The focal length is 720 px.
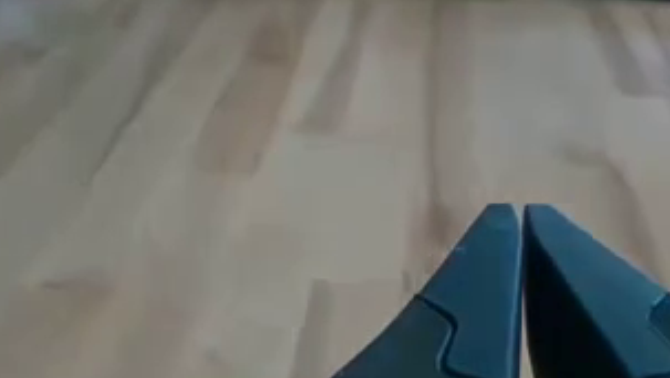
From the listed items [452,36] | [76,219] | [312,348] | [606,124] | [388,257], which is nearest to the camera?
[312,348]

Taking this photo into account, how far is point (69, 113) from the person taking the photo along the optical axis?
485mm

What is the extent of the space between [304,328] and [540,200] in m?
0.157

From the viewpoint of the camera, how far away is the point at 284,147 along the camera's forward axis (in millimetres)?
455

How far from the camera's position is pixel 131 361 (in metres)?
0.326

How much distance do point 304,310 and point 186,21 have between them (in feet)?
1.123

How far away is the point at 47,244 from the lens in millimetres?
386

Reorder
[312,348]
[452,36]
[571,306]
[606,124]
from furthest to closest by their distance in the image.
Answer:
[452,36], [606,124], [312,348], [571,306]

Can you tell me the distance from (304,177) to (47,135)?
0.160m

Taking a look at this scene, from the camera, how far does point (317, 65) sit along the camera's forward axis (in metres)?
0.541

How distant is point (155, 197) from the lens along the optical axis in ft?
1.363

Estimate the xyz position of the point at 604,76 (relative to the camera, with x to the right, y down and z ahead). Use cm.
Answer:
(20.8, -8.6, 52.8)

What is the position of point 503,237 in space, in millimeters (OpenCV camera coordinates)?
(21, 6, 90)

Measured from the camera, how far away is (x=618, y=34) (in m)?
0.591

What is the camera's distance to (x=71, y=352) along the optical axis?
33.1cm

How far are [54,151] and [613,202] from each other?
1.072 ft

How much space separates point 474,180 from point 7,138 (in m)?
0.277

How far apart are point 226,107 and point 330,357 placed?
0.222 metres

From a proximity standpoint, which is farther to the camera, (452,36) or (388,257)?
(452,36)

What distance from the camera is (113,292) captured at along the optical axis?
0.358 metres

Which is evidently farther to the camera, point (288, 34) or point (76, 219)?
point (288, 34)

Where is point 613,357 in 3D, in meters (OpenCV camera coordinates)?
(0.025, 0.015, 0.063)

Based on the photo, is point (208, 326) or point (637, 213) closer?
point (208, 326)
